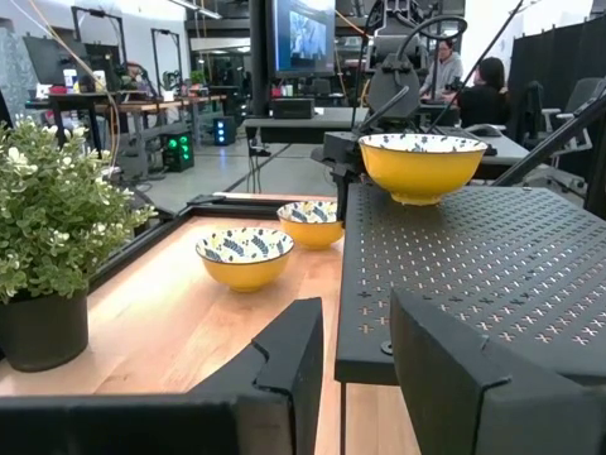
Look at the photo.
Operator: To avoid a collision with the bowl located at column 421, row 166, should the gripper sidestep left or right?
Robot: left
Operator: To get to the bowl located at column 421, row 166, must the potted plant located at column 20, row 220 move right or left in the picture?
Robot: right
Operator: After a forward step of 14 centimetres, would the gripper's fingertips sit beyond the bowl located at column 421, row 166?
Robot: nope
